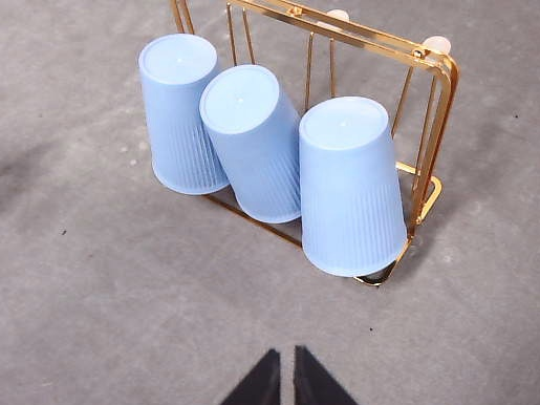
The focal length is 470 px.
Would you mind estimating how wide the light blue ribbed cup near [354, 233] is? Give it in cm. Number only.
6.4
